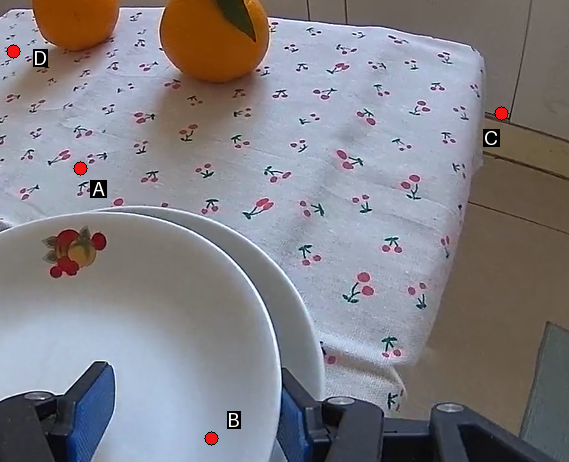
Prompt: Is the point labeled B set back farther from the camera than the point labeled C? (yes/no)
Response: No.

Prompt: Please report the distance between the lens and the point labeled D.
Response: 0.454 meters.

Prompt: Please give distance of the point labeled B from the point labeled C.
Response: 1.066 meters.

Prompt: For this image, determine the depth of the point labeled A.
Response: 0.311 meters.

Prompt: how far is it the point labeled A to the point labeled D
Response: 0.258 meters.

